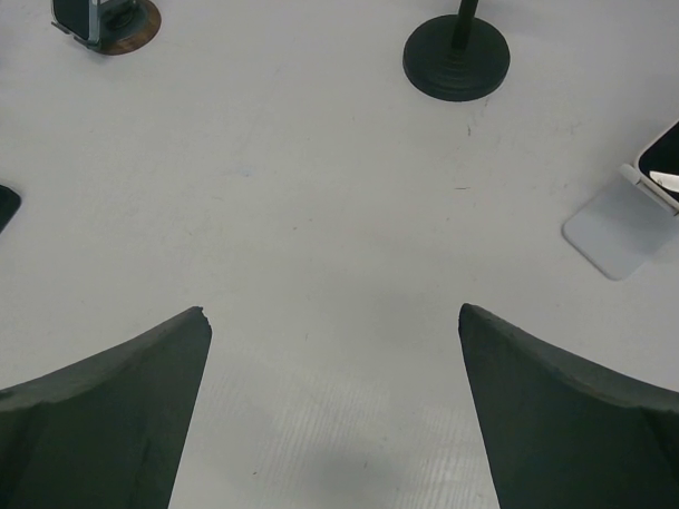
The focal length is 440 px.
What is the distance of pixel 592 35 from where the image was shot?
0.477 meters

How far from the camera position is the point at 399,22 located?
0.501 metres

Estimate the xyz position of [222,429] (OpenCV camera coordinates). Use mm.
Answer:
(-92, 137, 335)

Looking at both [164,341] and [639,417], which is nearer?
[639,417]

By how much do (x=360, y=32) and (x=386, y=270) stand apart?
0.291 metres

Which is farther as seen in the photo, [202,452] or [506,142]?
[506,142]

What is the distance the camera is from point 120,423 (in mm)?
89

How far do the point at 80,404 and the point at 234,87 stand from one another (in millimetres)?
458

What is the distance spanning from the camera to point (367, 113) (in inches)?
17.77

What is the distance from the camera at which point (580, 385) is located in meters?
0.079

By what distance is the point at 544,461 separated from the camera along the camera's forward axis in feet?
0.289

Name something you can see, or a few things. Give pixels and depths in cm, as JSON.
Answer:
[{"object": "white stand", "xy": [621, 225], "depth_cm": 38.0}]

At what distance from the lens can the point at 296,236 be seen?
1.309 ft

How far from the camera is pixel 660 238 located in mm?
374

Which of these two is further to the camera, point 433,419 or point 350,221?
point 350,221

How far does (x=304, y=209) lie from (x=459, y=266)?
0.492 ft

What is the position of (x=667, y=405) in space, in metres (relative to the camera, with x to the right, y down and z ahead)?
(0.050, 0.023, 0.066)

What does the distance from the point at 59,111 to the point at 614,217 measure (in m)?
0.575
